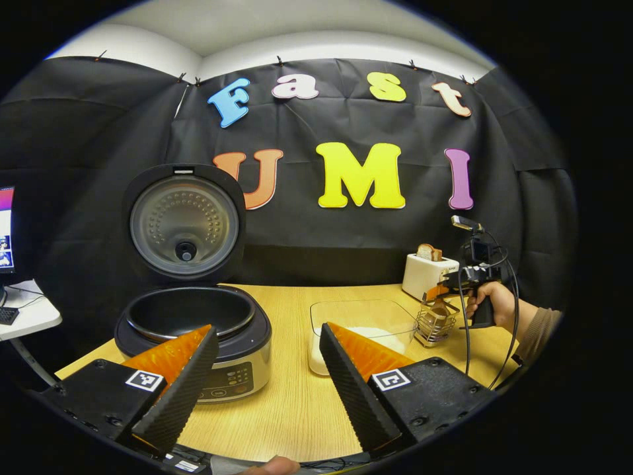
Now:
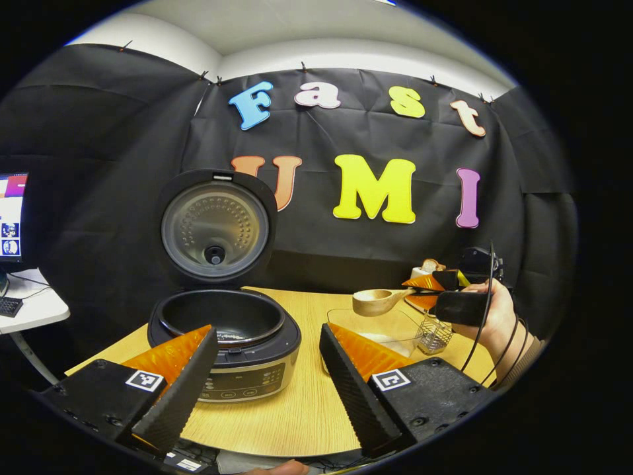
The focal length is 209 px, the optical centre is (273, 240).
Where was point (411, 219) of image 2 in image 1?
[401, 204]
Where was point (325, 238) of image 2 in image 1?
[312, 229]
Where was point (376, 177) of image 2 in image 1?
[361, 163]
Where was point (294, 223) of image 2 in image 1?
[278, 216]
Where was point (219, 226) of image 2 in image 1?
[187, 221]
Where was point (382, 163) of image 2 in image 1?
[366, 148]
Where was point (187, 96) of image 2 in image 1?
[166, 100]
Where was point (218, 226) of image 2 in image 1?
[186, 221]
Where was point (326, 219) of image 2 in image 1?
[312, 210]
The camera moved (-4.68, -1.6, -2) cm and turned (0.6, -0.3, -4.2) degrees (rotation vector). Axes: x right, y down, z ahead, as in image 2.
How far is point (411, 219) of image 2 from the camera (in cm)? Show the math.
Same point in image 1: (401, 204)
Lens distortion: too large to triangulate
Estimated depth ≈ 65.7 cm
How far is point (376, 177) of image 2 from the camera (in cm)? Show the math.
Same point in image 1: (361, 163)
Lens distortion: too large to triangulate
Estimated depth ≈ 69.1 cm
